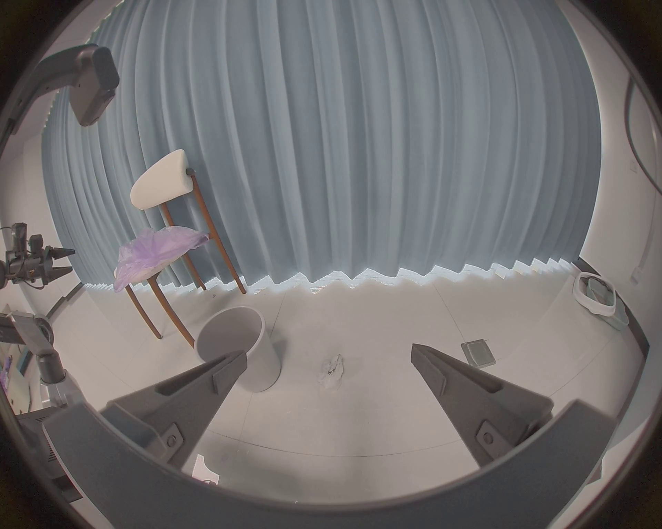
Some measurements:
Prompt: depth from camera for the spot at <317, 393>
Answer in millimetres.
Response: 505 mm.

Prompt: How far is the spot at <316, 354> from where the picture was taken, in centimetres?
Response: 63.1 cm.

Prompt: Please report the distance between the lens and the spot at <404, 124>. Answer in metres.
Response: 0.534 m.

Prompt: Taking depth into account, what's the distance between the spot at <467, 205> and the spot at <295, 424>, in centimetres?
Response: 111.3 cm.

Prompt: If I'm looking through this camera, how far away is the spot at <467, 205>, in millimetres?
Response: 698 mm.

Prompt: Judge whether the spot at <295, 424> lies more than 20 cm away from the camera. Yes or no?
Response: Yes.

